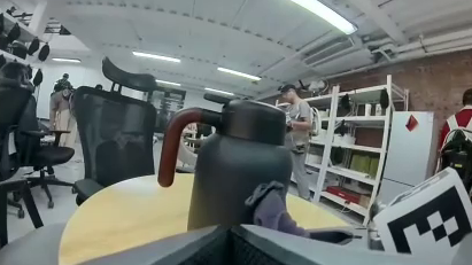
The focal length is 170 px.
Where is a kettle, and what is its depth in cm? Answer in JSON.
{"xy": [245, 155], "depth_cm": 18.7}
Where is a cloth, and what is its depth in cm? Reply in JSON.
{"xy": [268, 197], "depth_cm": 17.8}
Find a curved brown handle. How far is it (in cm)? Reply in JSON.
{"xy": [183, 118], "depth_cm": 21.1}
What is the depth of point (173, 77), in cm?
491.6
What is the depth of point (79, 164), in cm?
227.2
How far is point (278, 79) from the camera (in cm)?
488.5
